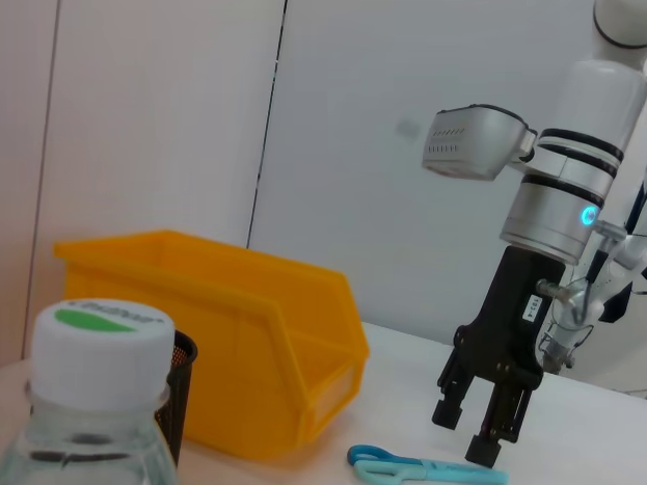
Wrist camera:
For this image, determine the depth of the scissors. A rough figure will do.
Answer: About 46 cm
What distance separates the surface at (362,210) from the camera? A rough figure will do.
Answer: About 86 cm
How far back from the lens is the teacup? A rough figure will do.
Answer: Not in frame
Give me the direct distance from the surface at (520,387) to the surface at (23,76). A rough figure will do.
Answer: About 44 cm
